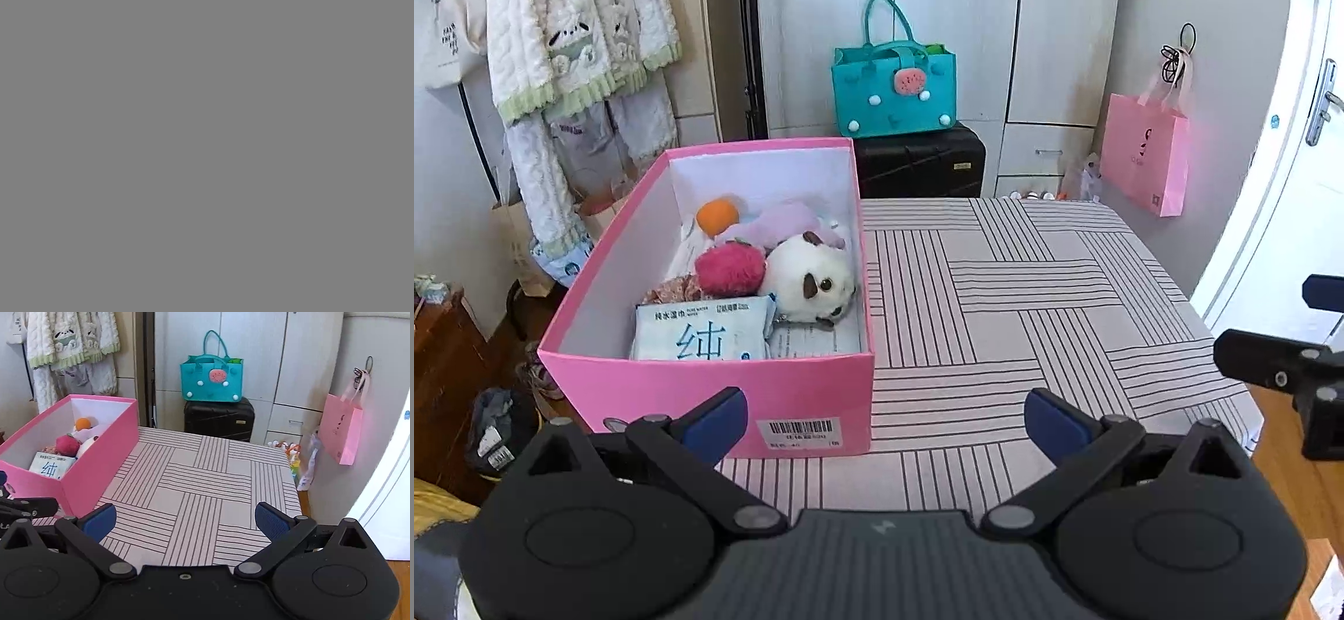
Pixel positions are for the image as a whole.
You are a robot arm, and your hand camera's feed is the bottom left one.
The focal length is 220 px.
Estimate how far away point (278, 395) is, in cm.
113.7
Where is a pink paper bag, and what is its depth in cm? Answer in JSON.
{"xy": [341, 431], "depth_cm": 78.8}
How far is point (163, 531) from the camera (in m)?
0.332
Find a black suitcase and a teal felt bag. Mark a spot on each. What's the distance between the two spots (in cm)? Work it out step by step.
Black suitcase: pixel (219, 419), depth ~ 104.4 cm
Teal felt bag: pixel (212, 378), depth ~ 96.2 cm
Offset in the image plane ~ 18.6 cm
Depth offset = 104.4 - 96.2 = 8.2 cm
Total distance = sqrt(offset in the image plane**2 + depth offset**2) = sqrt(18.6**2 + 8.2**2) = 20.3 cm
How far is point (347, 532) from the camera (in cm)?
7.1
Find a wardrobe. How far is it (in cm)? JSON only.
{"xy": [246, 326], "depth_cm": 94.9}
